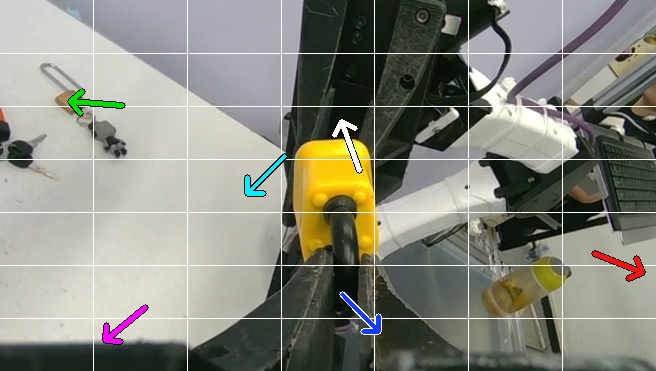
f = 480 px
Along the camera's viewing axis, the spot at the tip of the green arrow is 658 mm out.
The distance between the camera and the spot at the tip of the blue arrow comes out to 82 mm.
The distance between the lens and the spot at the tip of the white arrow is 267 mm.
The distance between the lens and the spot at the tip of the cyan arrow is 762 mm.
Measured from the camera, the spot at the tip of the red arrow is 2267 mm away.
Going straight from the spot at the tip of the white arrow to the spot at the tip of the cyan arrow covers 515 mm.
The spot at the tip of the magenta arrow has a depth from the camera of 519 mm.
